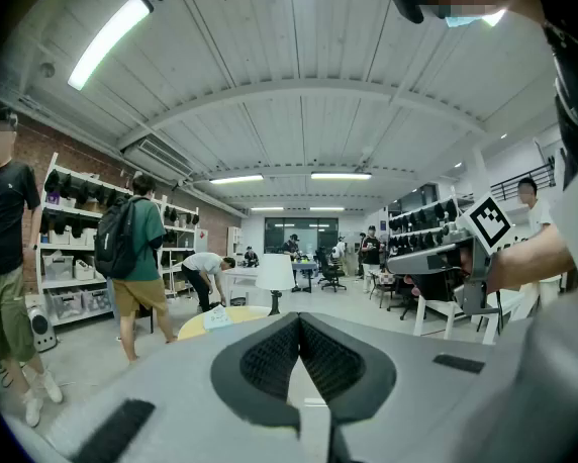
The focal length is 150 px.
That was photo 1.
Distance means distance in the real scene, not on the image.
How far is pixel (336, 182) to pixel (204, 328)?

I'd say 14.4 feet.

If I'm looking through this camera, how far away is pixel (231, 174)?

Its depth is about 11.9 feet.

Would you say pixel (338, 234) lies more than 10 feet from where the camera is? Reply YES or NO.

YES.

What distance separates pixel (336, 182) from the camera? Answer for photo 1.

Roughly 13.7 feet from the viewpoint.

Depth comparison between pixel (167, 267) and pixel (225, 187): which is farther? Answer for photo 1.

Looks like pixel (225, 187).

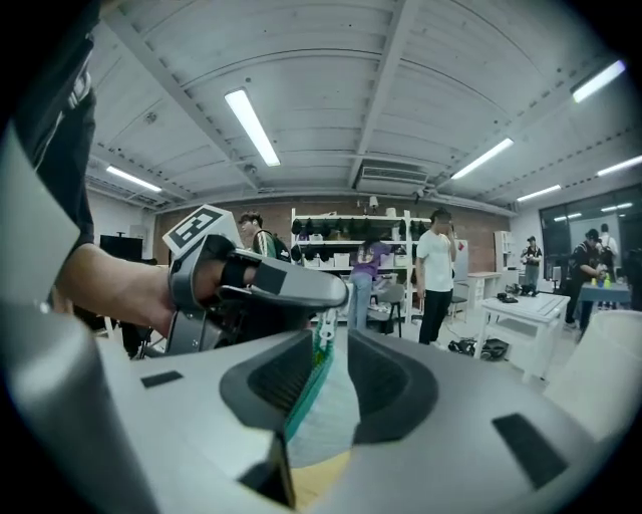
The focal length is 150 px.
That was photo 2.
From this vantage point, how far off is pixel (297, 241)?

Pixel (297, 241) sits about 8.7 feet away.

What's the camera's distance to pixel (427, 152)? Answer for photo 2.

6.8 feet, roughly.

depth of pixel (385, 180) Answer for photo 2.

Around 8.7 feet.

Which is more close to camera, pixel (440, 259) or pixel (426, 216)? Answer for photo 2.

Pixel (440, 259) is nearer the lens.

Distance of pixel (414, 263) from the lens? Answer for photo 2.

Approximately 8.5 feet.

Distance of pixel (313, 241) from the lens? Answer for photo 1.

About 16.7 feet.

